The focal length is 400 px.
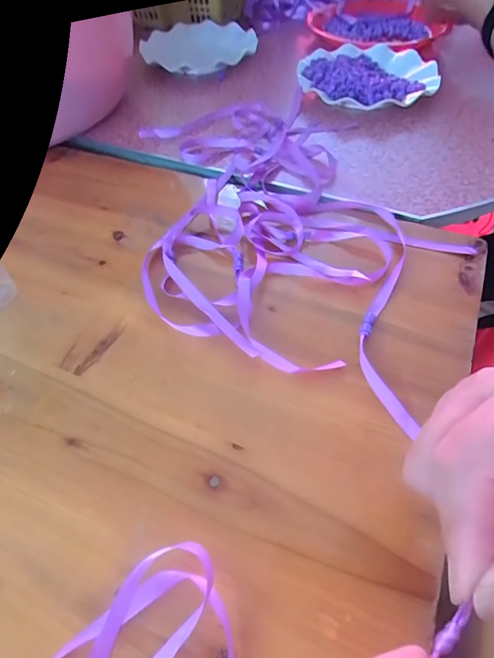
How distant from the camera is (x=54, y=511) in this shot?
0.242m

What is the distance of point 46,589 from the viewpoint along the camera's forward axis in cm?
21.7

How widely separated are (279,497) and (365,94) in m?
0.502

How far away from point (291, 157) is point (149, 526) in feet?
1.310

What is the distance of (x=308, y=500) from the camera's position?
0.239 m

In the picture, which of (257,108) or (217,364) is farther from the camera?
(257,108)

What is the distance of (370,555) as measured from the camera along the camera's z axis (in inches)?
8.66

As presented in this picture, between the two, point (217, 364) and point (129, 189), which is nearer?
point (217, 364)

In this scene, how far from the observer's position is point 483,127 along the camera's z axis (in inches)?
19.55

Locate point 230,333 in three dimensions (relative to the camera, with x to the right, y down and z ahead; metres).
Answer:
(-0.012, 0.003, 0.304)

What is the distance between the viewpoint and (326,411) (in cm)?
27.3

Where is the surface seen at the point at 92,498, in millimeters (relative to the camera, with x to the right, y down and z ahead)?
(-94, 104, 246)

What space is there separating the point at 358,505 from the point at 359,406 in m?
0.065

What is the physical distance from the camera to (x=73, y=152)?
513 mm

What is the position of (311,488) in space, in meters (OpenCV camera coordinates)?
(0.039, 0.097, 0.243)

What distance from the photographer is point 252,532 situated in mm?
229

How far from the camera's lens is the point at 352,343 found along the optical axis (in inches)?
11.88

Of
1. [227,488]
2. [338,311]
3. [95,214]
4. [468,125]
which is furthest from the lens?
[468,125]

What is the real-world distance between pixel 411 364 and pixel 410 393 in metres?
0.024

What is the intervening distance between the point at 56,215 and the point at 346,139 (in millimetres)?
351

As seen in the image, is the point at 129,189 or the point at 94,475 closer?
the point at 94,475

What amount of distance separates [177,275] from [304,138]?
0.285 metres

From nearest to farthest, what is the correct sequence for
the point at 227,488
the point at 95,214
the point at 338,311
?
the point at 227,488 < the point at 338,311 < the point at 95,214
